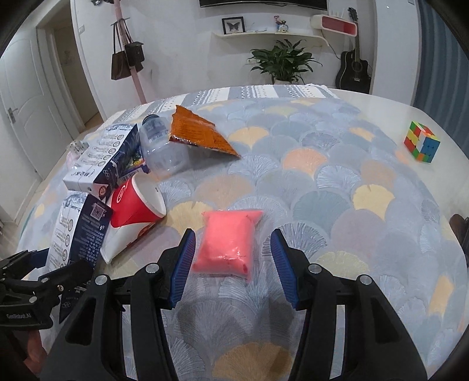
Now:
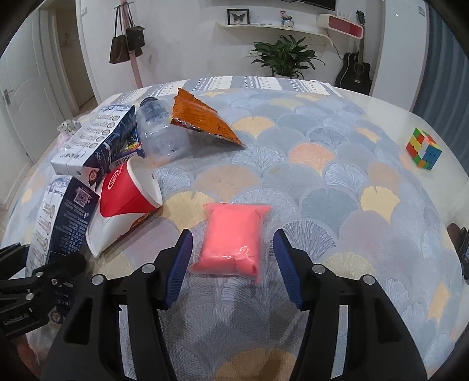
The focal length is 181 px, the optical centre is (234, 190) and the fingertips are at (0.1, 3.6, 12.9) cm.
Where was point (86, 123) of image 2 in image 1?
[92, 142]
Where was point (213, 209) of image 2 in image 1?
[209, 216]
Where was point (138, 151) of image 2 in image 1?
[143, 167]
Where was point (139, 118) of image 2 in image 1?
[142, 135]
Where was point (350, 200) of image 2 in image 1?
[342, 201]
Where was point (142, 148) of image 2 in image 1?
[146, 163]
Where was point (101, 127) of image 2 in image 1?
[107, 146]
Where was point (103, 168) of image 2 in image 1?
[111, 184]
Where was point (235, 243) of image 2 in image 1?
[229, 245]
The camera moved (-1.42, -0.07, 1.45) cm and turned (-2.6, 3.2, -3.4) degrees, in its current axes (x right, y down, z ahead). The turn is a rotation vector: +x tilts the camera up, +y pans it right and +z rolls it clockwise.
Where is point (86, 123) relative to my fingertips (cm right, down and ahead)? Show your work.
Same point in image 1: (92, 142)
Lens distortion: too large to triangulate
Estimated depth ≈ 16.1 cm
Right of the camera ≈ -19.0 cm
Down from the camera ≈ -8.7 cm
From the fingertips = (right, down, depth) - fingertips = (-19.0, -8.7, 16.1) - (0.1, 3.6, 12.9) = (-19.1, -12.3, 3.2) cm
Would closing now pinch that exact spot? no
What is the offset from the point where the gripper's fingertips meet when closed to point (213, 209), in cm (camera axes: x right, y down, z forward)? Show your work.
Same point in image 1: (209, 216)
Lens distortion: small
Corrected for the turn = (209, 216) rotated by (2.6, -3.2, 3.4) degrees = (198, 206)
Shift in x = 198 - 213 = -15 px
Pixels from centre = 198 - 234 = -36 px
Depth = (focal length × move right - pixels from centre × move ahead) / shift = (181 × (-1.42) - (-36) × 1.45) / (-15) = (-257.02 - (-52.2)) / (-15) = -204.82 / (-15) = 13.7 cm
Right of the camera = (x - centre x) × depth / focal length = (213 - 234) × 13.7 / 181 = -1.6 cm
Down from the camera = (y - centre y) × depth / focal length = (209 - 190) × 13.7 / 181 = 1.4 cm
From the fingertips = (right, down, depth) - fingertips = (-1.6, 1.4, 13.7) - (0.1, 3.6, 12.9) = (-1.7, -2.2, 0.8) cm
Would closing now pinch that exact spot? no
